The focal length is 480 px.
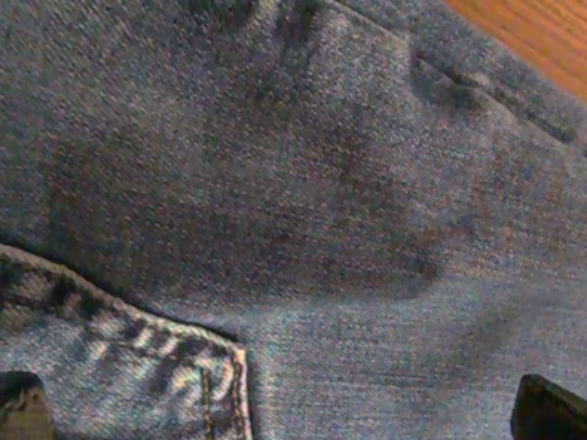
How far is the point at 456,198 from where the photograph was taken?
0.459 feet

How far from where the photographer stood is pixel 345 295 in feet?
0.422

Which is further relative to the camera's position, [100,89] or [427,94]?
[427,94]

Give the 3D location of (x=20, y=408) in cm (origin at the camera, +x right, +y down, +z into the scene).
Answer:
(-4.9, 3.4, 8.4)

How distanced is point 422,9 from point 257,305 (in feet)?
0.295

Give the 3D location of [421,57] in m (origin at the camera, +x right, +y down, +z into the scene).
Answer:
(0.035, -0.044, 0.132)

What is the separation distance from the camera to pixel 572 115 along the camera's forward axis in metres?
0.154

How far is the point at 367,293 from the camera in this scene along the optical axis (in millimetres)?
131

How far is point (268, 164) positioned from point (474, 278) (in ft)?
0.238

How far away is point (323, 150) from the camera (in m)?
0.123

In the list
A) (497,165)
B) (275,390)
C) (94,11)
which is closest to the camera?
(94,11)

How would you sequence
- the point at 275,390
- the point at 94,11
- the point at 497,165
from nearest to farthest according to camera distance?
the point at 94,11, the point at 275,390, the point at 497,165

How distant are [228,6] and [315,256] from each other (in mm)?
63

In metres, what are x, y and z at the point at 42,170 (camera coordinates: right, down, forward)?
(-0.052, -0.010, 0.099)

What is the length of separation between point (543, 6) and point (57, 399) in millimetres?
169

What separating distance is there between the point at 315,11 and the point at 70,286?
86mm

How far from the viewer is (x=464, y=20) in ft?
0.448

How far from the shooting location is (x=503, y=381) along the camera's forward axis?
0.151m

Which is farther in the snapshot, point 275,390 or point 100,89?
point 275,390

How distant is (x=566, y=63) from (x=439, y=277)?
79 mm

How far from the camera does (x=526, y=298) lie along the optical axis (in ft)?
0.499

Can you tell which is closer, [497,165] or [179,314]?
[179,314]

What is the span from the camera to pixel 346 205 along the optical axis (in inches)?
5.00
